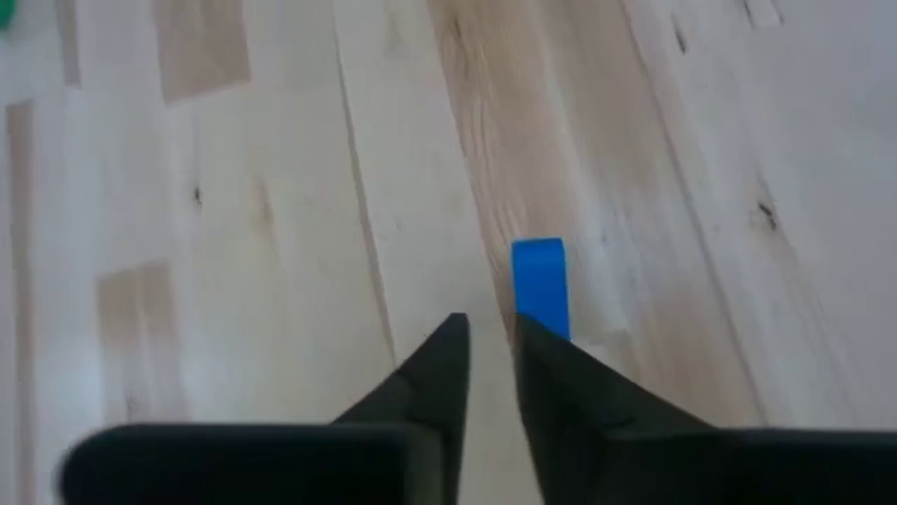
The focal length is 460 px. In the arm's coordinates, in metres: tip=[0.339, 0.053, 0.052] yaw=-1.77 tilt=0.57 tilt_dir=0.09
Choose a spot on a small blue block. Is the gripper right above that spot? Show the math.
Small blue block: at (541, 285)
Spot straight below the gripper: (509, 334)
Offset right in the image ≈ 0.012 m
Offset up in the image ≈ 0.016 m
Image right, in the arm's axes = (cos(yaw), sin(yaw)) = (cos(-1.77), sin(-1.77)) = (-0.198, -0.980)
Image up, in the arm's axes = (-sin(yaw), cos(yaw)) = (0.980, -0.198)
Move = offset right × image right + offset up × image up = 0.012 × (-0.198, -0.980) + 0.016 × (0.980, -0.198) = (0.013, -0.015) m
Goal = tip + move = (0.339, 0.053) + (0.013, -0.015) = (0.352, 0.038) m
Distance to move = √(0.013² + (-0.015)²) = 0.01985 m
Lined up (within 0.02 m)? 0.01985 < 0.02, so yes
